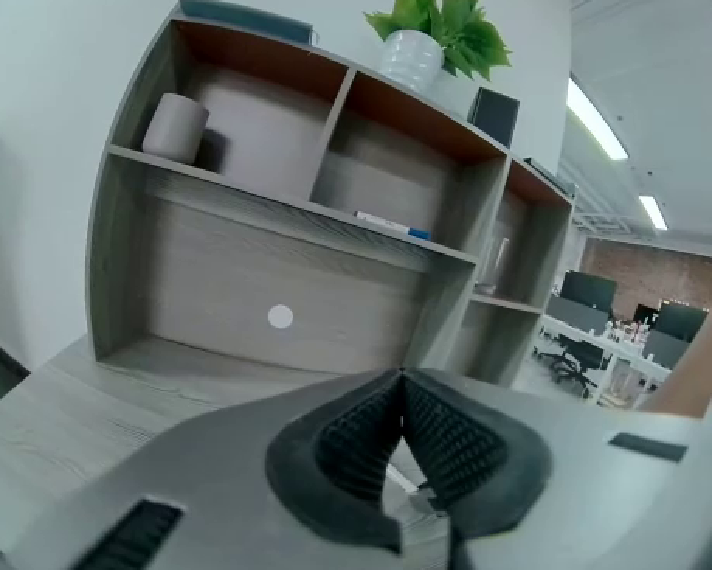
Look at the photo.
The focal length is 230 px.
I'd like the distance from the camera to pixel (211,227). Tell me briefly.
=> About 40.3 cm from the camera.
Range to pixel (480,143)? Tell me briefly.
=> Its depth is about 32.7 cm.
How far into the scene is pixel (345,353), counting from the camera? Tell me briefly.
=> 52.4 cm, roughly.
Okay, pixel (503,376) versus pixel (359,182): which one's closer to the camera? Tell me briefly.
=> Pixel (359,182) is in front.
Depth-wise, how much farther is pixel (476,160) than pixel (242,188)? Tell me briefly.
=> Pixel (476,160) is farther by 11.5 cm.
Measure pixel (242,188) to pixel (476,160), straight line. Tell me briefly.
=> About 42.9 cm.
